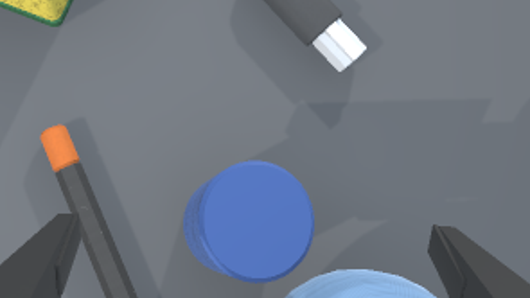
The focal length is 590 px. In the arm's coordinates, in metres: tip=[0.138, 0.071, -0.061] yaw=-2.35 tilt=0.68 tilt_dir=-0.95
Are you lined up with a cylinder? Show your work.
Cylinder: pixel (250, 223)
Spot straight below the gripper: (230, 232)
Gap right in the picture ≈ 0.005 m
Gap up in the picture ≈ 0.004 m
Picture right, in the arm's axes = (cos(yaw), sin(yaw)) = (cos(-2.35), sin(-2.35)) = (-0.703, -0.711)
Picture up, in the arm's axes = (-sin(yaw), cos(yaw)) = (0.711, -0.703)
Move = gap right · picture right + gap up · picture up = 0.005 · (-0.703, -0.711) + 0.004 · (0.711, -0.703) = (-0.001, -0.006) m
Target = tip + move = (0.138, 0.071) + (-0.001, -0.006) = (0.137, 0.065) m
Distance to move = √((-0.001)² + (-0.006)²) = 0.006 m
Lined up (within 0.02 m)? 0.006 < 0.02, so yes
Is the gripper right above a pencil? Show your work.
Pencil: pixel (110, 271)
Spot straight below the gripper: (230, 232)
Gap right in the picture ≈ -0.032 m
Gap up in the picture ≈ -0.012 m
Picture right, in the arm's axes = (cos(yaw), sin(yaw)) = (cos(-2.35), sin(-2.35)) = (-0.703, -0.711)
Picture up, in the arm's axes = (-sin(yaw), cos(yaw)) = (0.711, -0.703)
Move = gap right · picture right + gap up · picture up = -0.032 · (-0.703, -0.711) + (-0.012) · (0.711, -0.703) = (0.014, 0.031) m
Target = tip + move = (0.138, 0.071) + (0.014, 0.031) = (0.152, 0.102) m
Distance to move = √(0.014² + 0.031²) = 0.034 m
Lined up (within 0.02 m)? 0.034 ≥ 0.02, so no
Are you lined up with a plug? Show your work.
Plug: pixel (304, 8)
Spot straight below the gripper: (230, 232)
Gap right in the picture ≈ 0.030 m
Gap up in the picture ≈ 0.079 m
Picture right, in the arm's axes = (cos(yaw), sin(yaw)) = (cos(-2.35), sin(-2.35)) = (-0.703, -0.711)
Picture up, in the arm's axes = (-sin(yaw), cos(yaw)) = (0.711, -0.703)
Move = gap right · picture right + gap up · picture up = 0.030 · (-0.703, -0.711) + 0.079 · (0.711, -0.703) = (0.035, -0.077) m
Target = tip + move = (0.138, 0.071) + (0.035, -0.077) = (0.173, -0.006) m
Distance to move = √(0.035² + (-0.077)²) = 0.085 m
Lined up (within 0.02 m)? 0.085 ≥ 0.02, so no
